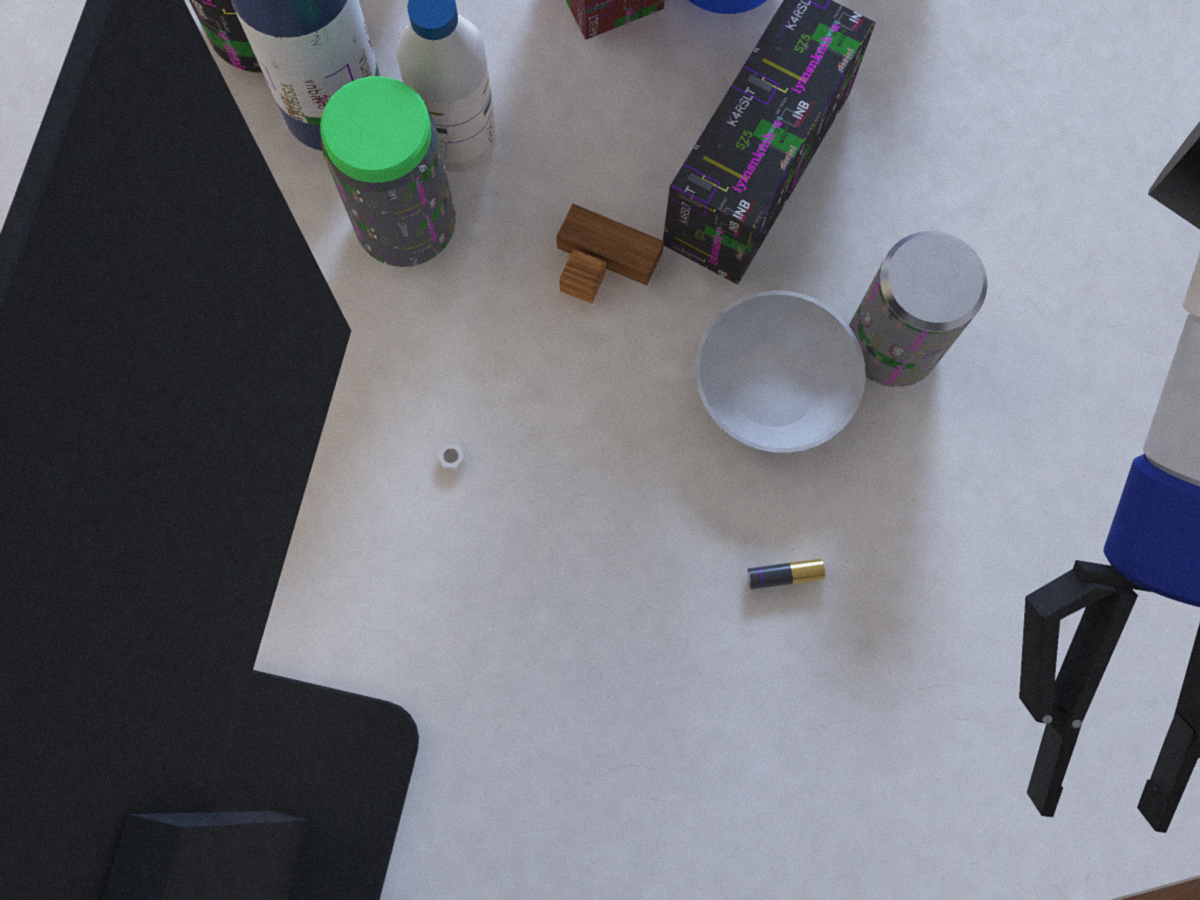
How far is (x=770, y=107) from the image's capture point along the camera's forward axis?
877 millimetres

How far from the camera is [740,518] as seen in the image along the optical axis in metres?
0.904

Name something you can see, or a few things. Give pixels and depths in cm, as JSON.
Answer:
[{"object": "jar", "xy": [389, 170], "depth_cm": 81.1}, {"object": "battery", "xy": [786, 573], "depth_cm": 88.1}]

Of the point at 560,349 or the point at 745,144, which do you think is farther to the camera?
the point at 560,349

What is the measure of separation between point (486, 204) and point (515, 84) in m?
0.098

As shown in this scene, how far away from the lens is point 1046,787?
65.2 centimetres

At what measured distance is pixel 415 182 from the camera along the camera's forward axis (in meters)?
0.834

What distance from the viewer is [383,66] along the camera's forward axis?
0.990 meters

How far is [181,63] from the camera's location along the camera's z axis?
18.60 inches

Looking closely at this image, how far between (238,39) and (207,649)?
1.597 ft

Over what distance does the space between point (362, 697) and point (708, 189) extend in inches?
15.59

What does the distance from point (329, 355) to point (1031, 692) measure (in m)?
0.411

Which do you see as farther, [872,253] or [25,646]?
[872,253]

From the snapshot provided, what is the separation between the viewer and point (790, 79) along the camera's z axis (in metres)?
0.883

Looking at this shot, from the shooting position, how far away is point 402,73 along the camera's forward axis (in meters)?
0.864

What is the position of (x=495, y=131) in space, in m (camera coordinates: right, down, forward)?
(-0.075, -0.229, 0.964)

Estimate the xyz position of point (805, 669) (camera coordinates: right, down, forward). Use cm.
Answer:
(13.5, 14.4, 87.9)

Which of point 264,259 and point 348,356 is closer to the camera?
point 264,259
